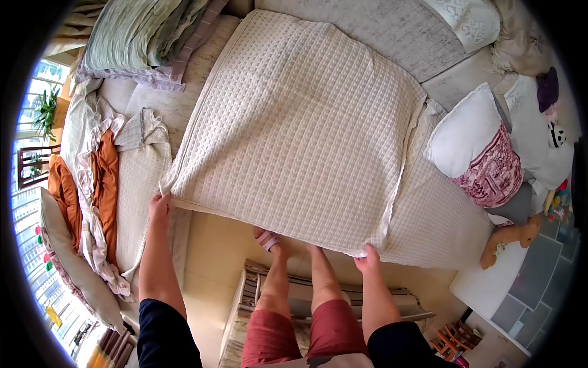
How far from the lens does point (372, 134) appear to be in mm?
557

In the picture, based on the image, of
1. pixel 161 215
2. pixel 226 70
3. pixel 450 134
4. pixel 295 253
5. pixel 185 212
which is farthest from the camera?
pixel 295 253

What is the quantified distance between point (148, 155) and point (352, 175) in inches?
26.04

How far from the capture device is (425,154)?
1.999 feet

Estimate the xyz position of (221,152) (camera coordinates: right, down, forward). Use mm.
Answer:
(-209, -87, 472)

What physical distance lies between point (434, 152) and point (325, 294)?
2.231ft

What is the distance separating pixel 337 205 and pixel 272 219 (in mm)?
201

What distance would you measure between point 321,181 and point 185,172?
40.3cm

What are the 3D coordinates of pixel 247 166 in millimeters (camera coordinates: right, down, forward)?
(-145, -52, 507)

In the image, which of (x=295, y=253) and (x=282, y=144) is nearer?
(x=282, y=144)

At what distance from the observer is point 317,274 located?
2.488 feet

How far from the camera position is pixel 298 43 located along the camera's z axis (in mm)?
421

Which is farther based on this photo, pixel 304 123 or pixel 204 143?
pixel 304 123

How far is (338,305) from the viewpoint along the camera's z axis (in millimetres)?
530

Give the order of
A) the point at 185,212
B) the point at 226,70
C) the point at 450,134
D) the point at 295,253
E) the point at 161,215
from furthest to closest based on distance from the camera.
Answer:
the point at 295,253 > the point at 185,212 > the point at 450,134 > the point at 226,70 > the point at 161,215

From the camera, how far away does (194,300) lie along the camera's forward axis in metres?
1.011

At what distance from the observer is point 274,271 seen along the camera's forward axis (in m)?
0.791

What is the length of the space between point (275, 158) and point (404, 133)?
18.32 inches

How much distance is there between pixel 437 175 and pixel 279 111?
676 millimetres

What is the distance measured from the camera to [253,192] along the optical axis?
52.1 cm

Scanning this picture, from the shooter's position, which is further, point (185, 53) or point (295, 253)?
point (295, 253)

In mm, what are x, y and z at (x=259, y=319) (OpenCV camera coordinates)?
(-133, 442, 499)

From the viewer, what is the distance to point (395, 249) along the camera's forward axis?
0.668 metres
